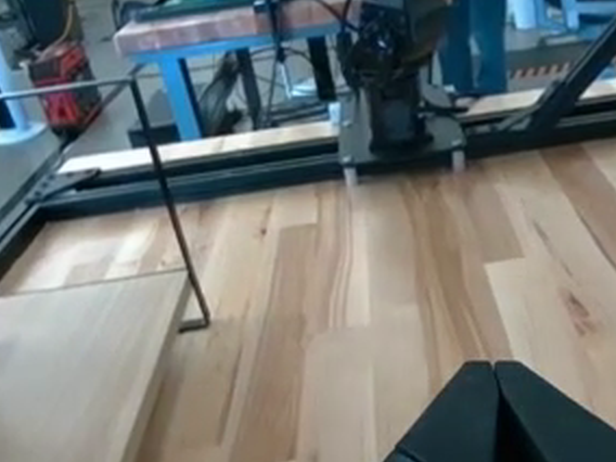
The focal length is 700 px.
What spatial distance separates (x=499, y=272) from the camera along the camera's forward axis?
50.5 cm

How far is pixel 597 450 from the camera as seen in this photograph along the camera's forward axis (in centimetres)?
6.9

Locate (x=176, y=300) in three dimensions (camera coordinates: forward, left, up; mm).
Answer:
(477, 83, -46)

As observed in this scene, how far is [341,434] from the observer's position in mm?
392

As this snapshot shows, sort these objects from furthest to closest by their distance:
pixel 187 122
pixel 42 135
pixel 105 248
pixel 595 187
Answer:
pixel 42 135
pixel 187 122
pixel 105 248
pixel 595 187

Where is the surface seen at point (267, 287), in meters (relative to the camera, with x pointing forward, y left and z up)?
(0.556, 0.029, -0.044)

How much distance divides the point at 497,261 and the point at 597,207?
0.381ft

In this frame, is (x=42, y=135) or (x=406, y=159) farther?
(x=42, y=135)

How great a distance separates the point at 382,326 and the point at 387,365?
0.042 m

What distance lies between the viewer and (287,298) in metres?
0.537

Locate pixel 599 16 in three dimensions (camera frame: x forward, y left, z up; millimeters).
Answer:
(2586, -1114, 827)

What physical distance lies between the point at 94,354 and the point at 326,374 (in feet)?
0.450

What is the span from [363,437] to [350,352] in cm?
8.0

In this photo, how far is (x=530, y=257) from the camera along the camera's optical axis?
0.515m

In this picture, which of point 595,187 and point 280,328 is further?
point 595,187

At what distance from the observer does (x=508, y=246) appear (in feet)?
1.752

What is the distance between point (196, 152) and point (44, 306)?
1.176 feet

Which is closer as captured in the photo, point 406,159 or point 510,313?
point 510,313

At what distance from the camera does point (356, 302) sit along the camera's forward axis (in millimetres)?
510

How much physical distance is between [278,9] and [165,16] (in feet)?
0.987

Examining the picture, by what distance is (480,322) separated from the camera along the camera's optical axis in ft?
1.496

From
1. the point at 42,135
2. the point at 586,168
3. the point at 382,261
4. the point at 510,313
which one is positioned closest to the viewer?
the point at 510,313

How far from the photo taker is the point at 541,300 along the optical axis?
18.22 inches
